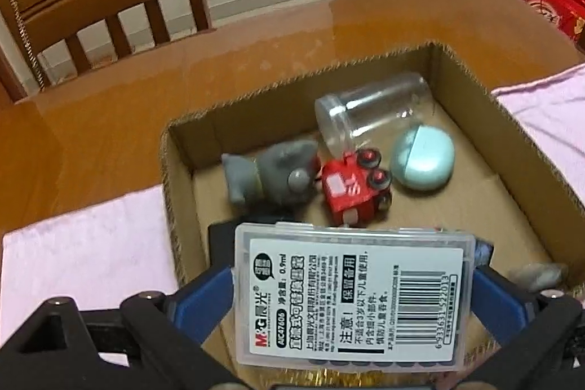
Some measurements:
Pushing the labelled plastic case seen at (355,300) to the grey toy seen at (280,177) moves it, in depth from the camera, farther
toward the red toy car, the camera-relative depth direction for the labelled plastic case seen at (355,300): farther
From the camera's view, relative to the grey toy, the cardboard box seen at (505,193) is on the right.
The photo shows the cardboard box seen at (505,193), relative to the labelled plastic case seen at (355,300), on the right.
